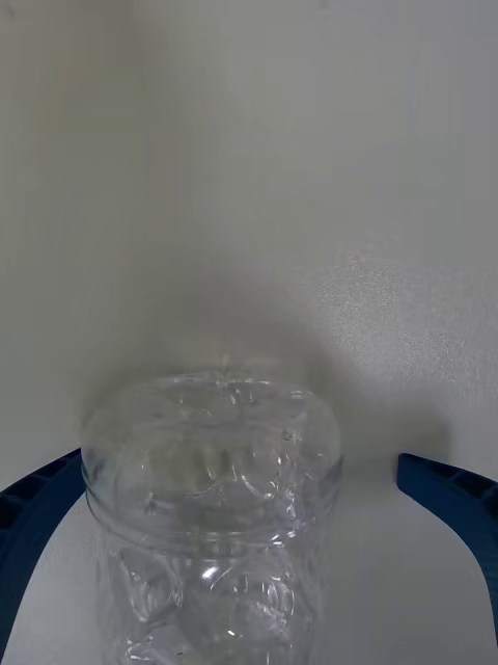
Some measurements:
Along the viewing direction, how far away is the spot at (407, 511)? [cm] 13.6
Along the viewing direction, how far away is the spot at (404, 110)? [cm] 12.1
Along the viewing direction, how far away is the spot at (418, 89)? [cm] 11.9
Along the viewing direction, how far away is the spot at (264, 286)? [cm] 12.6
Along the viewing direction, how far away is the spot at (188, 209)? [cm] 12.4
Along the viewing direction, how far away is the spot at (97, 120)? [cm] 12.6
